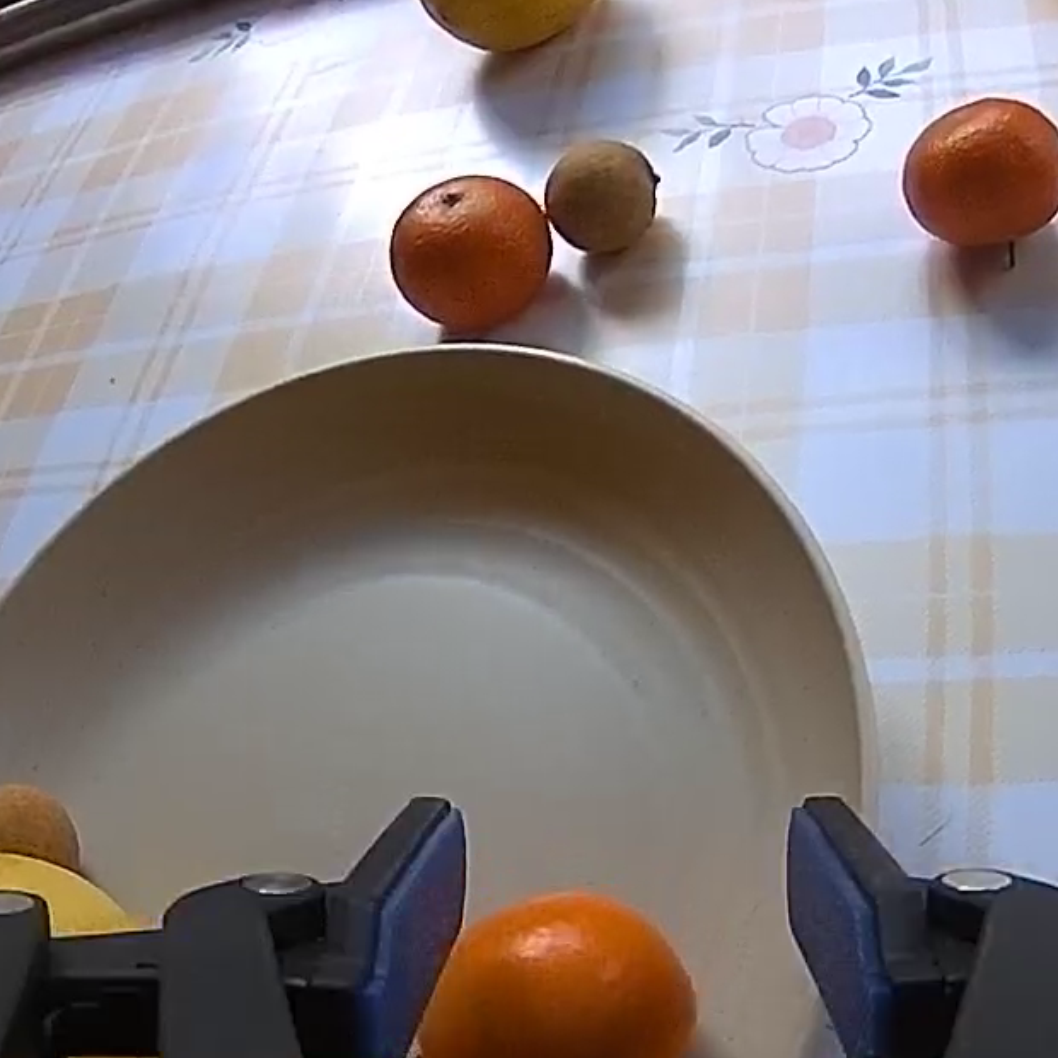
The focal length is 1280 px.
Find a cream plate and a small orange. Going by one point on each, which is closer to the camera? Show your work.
Cream plate: at (500, 582), depth ~ 25.3 cm
Small orange: at (471, 244), depth ~ 28.3 cm
Depths: 25.3 < 28.3
Closer: cream plate
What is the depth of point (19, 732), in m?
0.254
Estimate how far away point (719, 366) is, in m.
0.273
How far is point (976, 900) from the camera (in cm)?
9.6
